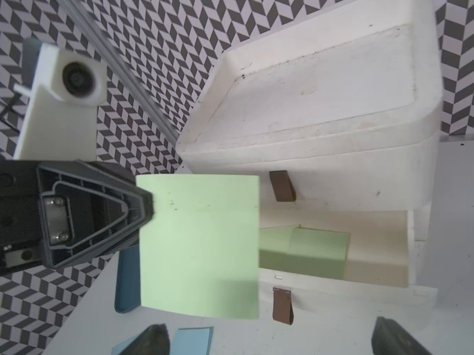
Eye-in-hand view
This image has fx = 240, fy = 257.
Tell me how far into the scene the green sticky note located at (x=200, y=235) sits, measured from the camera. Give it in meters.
0.139 m from the camera.
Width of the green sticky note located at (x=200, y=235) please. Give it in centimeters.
Looks like 7.4 cm.
